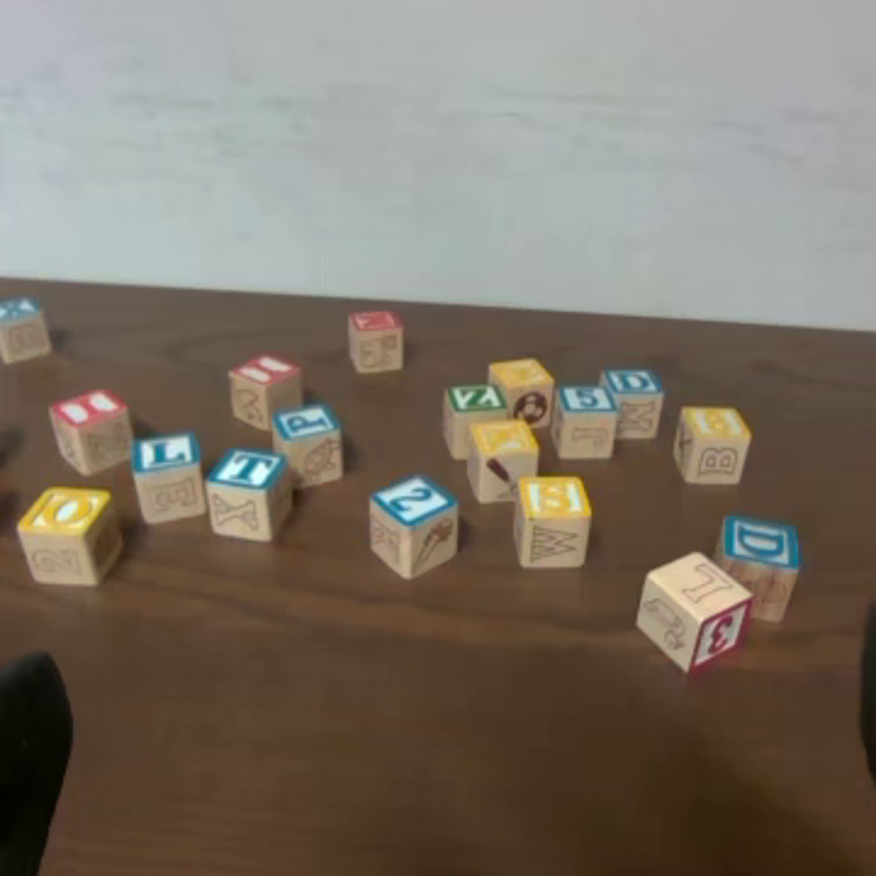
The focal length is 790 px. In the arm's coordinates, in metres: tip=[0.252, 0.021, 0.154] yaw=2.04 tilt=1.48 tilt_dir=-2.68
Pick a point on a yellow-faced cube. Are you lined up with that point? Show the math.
Yellow-faced cube: pixel (714, 429)
Spot straight below the gripper: below the image
Error right in the image ≈ 0.131 m
Error up in the image ≈ 0.291 m
Image right, in the arm's axes = (cos(yaw), sin(yaw)) = (cos(2.04), sin(2.04)) = (-0.452, 0.892)
Image up, in the arm's axes = (-sin(yaw), cos(yaw)) = (-0.892, -0.452)
Move = error right · image right + error up · image up = 0.131 · (-0.452, 0.892) + 0.291 · (-0.892, -0.452) = (-0.319, -0.015) m
Target = tip + move = (0.252, 0.021) + (-0.319, -0.015) = (-0.067, 0.006) m
Length of the move = √((-0.319)² + (-0.015)²) = 0.319 m
Lined up (within 0.02 m)? 0.319 ≥ 0.02, so no
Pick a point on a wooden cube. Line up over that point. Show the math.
Wooden cube: pixel (697, 604)
Spot straight below the gripper: below the image
Error right in the image ≈ 0.092 m
Error up in the image ≈ 0.165 m
Image right, in the arm's axes = (cos(yaw), sin(yaw)) = (cos(2.04), sin(2.04)) = (-0.452, 0.892)
Image up, in the arm's axes = (-sin(yaw), cos(yaw)) = (-0.892, -0.452)
Move = error right · image right + error up · image up = 0.092 · (-0.452, 0.892) + 0.165 · (-0.892, -0.452) = (-0.189, 0.007) m
Target = tip + move = (0.252, 0.021) + (-0.189, 0.007) = (0.063, 0.028) m
Length of the move = √((-0.189)² + 0.007²) = 0.189 m
Lined up before moving (within 0.02 m)? 0.189 ≥ 0.02, so no
